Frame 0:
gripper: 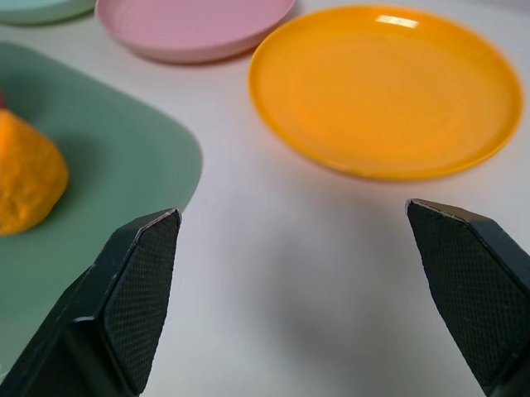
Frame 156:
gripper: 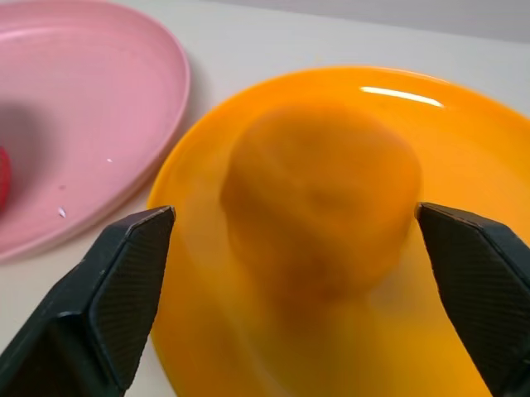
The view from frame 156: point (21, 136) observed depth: 18.0 cm
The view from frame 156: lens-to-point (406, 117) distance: 18.5 cm
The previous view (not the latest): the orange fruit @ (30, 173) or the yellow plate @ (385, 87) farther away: the yellow plate
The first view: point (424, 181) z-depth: 21.6 cm
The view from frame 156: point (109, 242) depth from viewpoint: 6.9 cm
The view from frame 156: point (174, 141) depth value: 16.8 cm
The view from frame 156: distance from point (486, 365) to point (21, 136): 22.4 cm
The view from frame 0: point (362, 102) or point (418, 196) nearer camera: point (418, 196)
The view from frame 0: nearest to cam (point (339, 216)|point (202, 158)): point (339, 216)
